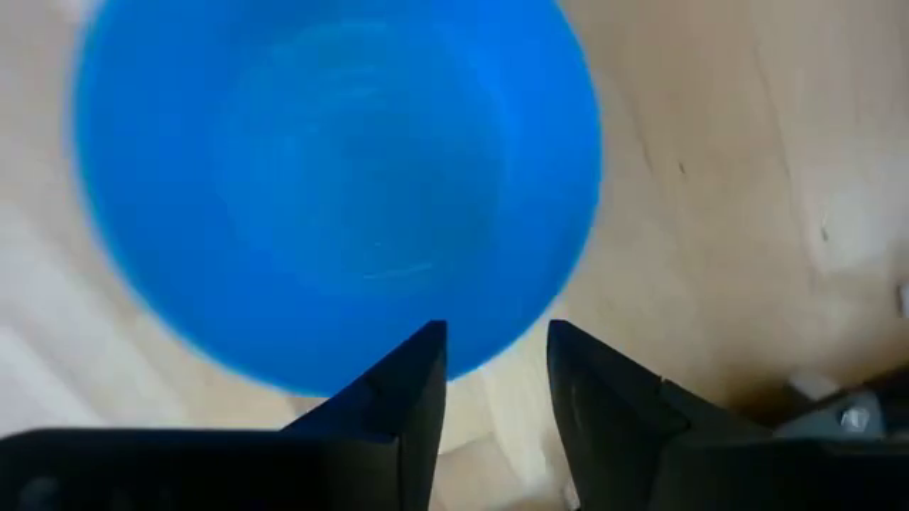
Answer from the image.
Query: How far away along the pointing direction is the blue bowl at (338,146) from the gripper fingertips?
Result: ~5.7 cm
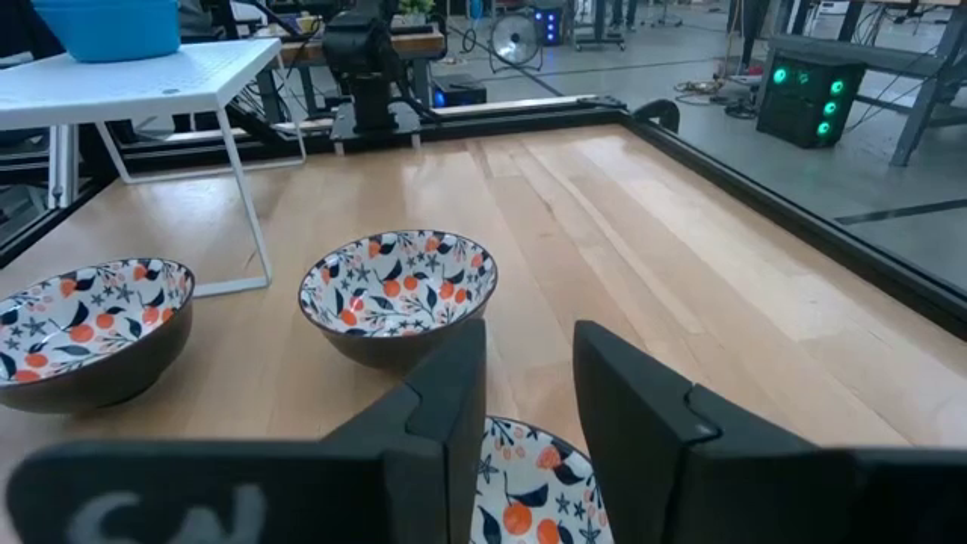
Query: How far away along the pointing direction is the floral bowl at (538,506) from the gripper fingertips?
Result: ~5.3 cm
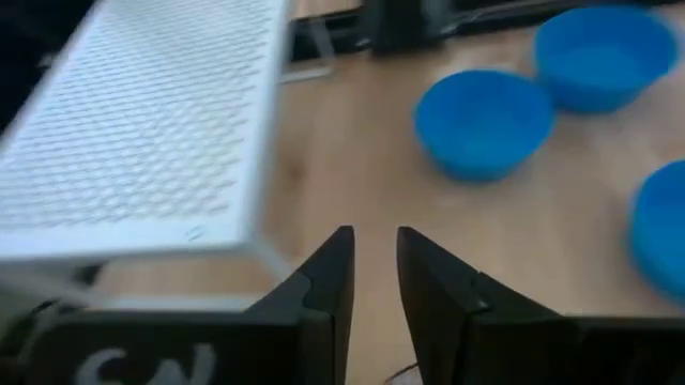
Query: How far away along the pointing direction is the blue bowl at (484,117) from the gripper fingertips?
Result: ~30.2 cm
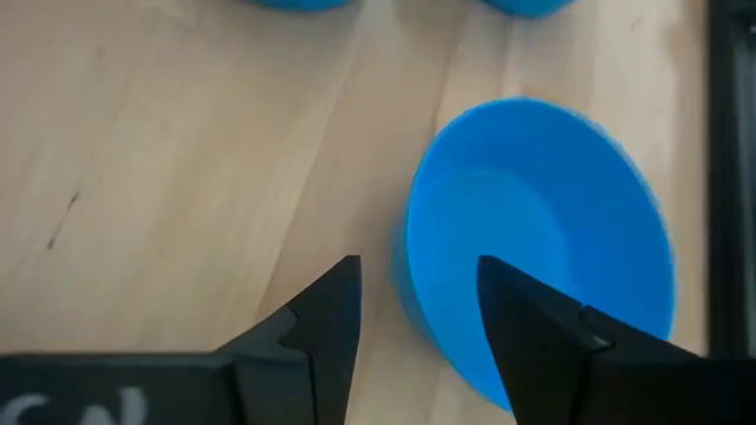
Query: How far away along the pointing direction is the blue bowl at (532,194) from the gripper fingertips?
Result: ~10.7 cm
